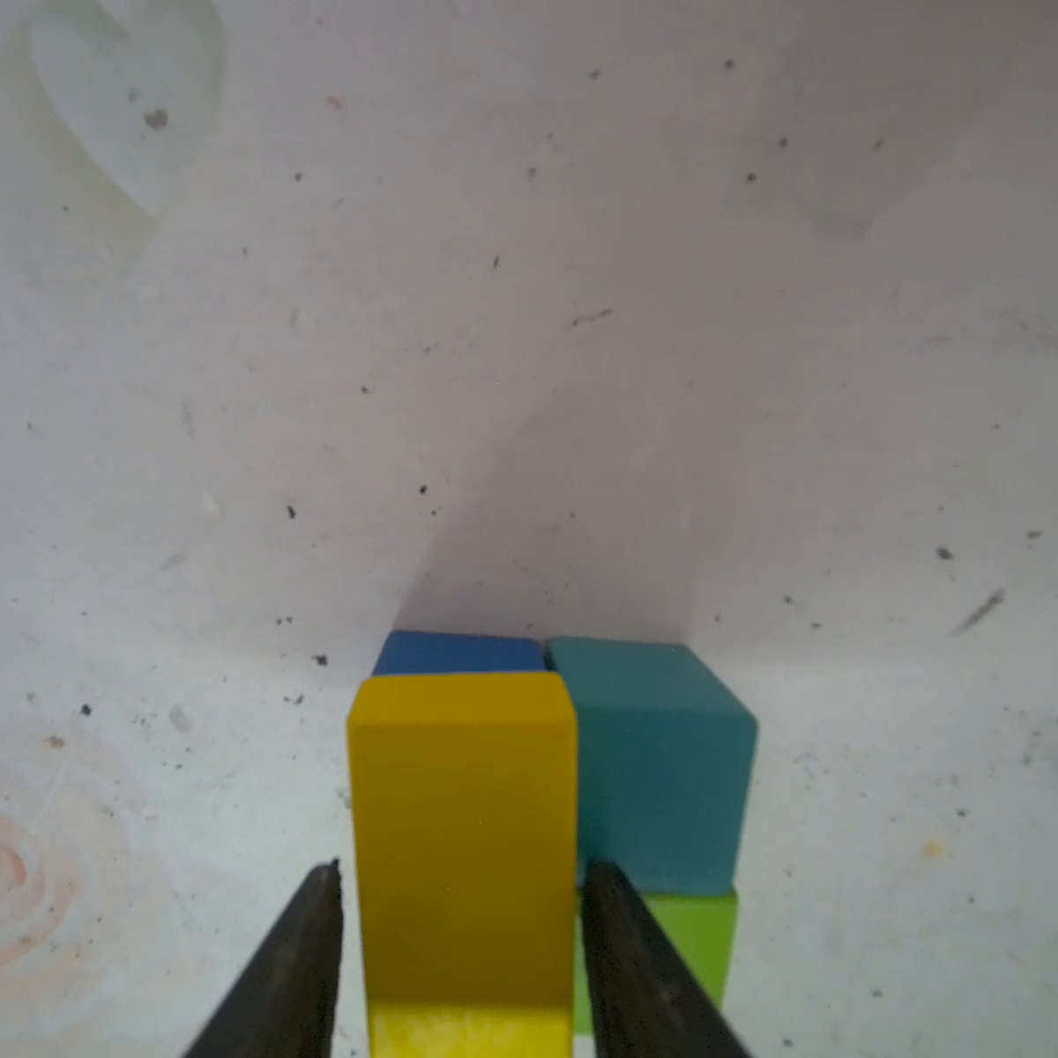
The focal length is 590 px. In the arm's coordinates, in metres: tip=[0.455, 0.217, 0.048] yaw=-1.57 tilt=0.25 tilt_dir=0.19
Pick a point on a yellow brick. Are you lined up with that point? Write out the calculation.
Yellow brick: at (463, 825)
Going straight down, the gripper lands at: (456, 898)
Offset right in the image ~ 0.002 m
Offset up in the image ~ 0.020 m
Image right, in the arm's axes = (cos(yaw), sin(yaw)) = (cos(-1.57), sin(-1.57)) = (0.001, -1.000)
Image up, in the arm's axes = (-sin(yaw), cos(yaw)) = (1.000, 0.001)
Move = offset right * image right + offset up * image up = 0.002 * (0.001, -1.000) + 0.020 * (1.000, 0.001) = (0.020, -0.002) m
New position = tip + move = (0.455, 0.217) + (0.020, -0.002) = (0.475, 0.215) m
Distance to move = sqrt(0.020**2 + (-0.002)**2) = 0.02010 m
Lined up (within 0.02 m)? 0.02010 >= 0.02, so no
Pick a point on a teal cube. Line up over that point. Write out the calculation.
Teal cube: at (659, 750)
Going straight down, the gripper lands at: (456, 898)
Offset right in the image ~ 0.031 m
Offset up in the image ~ 0.023 m
Image right, in the arm's axes = (cos(yaw), sin(yaw)) = (cos(-1.57), sin(-1.57)) = (0.001, -1.000)
Image up, in the arm's axes = (-sin(yaw), cos(yaw)) = (1.000, 0.001)
Move = offset right * image right + offset up * image up = 0.031 * (0.001, -1.000) + 0.023 * (1.000, 0.001) = (0.023, -0.031) m
New position = tip + move = (0.455, 0.217) + (0.023, -0.031) = (0.478, 0.186) m
Distance to move = sqrt(0.023**2 + (-0.031)**2) = 0.039 m
Already lined up (within 0.02 m)? 0.039 >= 0.02, so no
